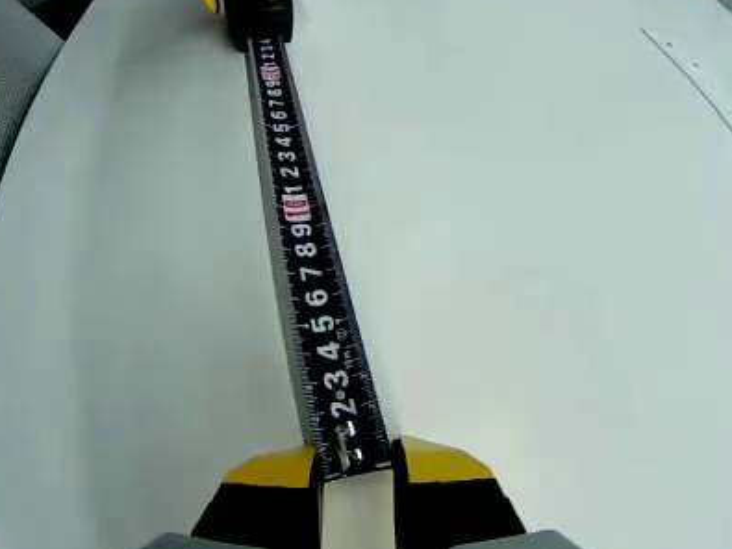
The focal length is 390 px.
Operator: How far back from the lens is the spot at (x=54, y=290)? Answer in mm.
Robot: 151 mm
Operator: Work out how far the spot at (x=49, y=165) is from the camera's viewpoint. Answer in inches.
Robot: 7.3 in
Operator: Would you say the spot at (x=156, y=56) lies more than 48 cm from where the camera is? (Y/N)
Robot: N
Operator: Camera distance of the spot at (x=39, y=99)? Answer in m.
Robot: 0.221 m
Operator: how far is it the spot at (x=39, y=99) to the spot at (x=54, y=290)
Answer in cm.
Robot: 20.8 cm
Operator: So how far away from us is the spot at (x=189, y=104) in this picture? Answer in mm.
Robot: 201 mm
